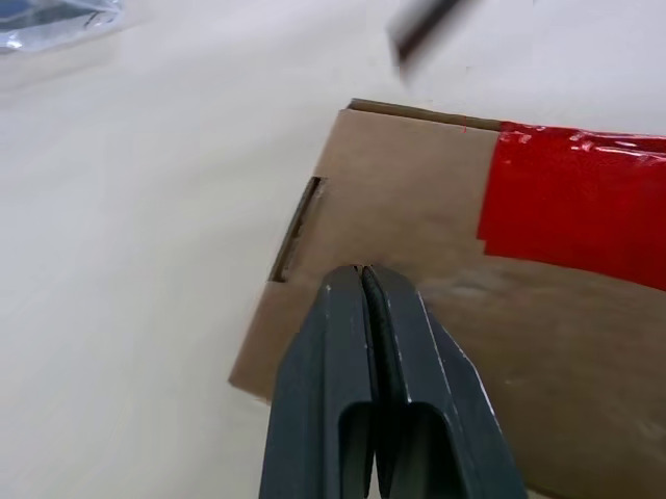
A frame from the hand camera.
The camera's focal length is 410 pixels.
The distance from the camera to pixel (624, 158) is 9.9cm.
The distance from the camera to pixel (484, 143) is 10.9cm.
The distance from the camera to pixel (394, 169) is 11.2cm.
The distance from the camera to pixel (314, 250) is 10.9cm.
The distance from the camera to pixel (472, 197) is 10.4cm.
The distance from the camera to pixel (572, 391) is 8.1cm.
